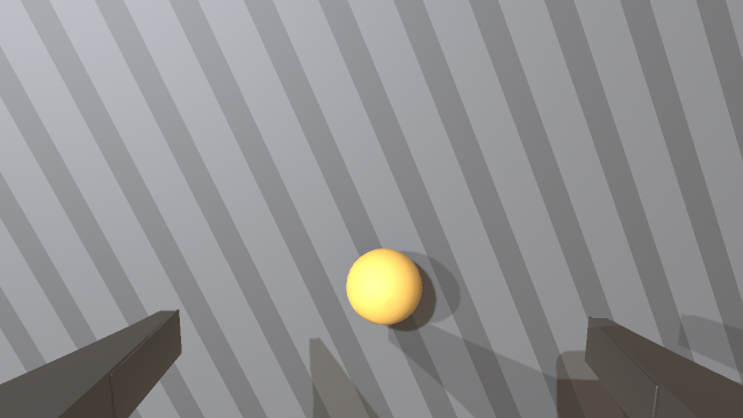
[INFO] fingertips to the ball located at (384, 286) along approach axis: 43 millimeters
[INFO] fingertip-to-point at (392, 359) lateral offset: right: 4 millimeters
[INFO] the point at (138, 14) L-R distance from jaws: left: 85 millimeters
[INFO] the point at (8, 99) separation from fingertips: 161 millimeters
[INFO] forward gap from the jaw tips along the gripper's axis to the point at (138, 14): 66 millimeters
